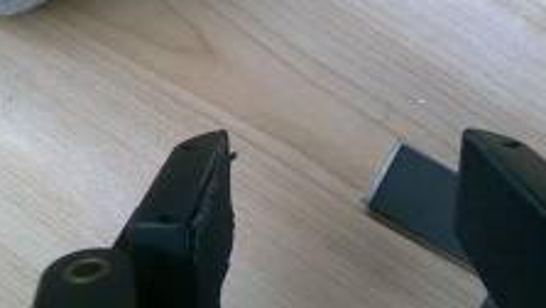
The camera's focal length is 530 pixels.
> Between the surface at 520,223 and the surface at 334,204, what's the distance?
7.3 cm
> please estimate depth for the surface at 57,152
15.3 cm
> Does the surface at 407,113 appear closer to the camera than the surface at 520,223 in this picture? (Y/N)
N
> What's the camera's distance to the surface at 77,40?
15.6 cm
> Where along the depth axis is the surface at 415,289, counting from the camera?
14.3 cm
